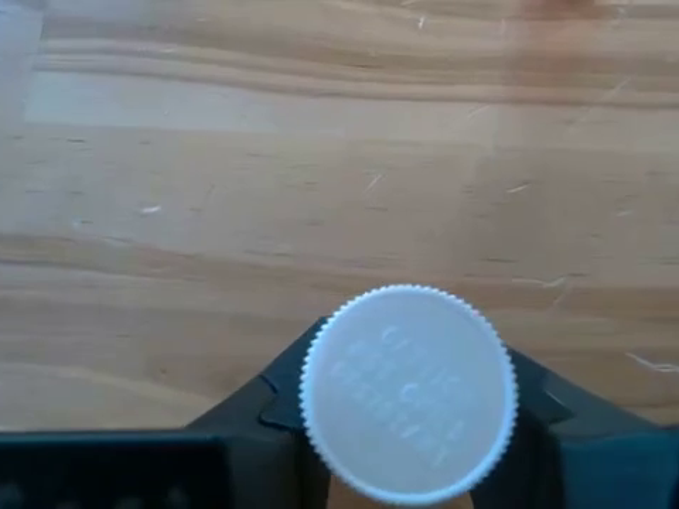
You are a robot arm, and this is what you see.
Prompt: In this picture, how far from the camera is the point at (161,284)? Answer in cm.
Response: 13.1cm.

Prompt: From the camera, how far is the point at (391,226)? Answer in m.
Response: 0.128m.

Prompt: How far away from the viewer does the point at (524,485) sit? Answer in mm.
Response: 65mm.

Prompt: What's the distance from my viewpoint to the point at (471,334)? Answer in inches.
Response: 2.4in.

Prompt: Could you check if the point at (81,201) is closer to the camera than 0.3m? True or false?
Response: True.

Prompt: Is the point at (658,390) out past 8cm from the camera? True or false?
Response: True.

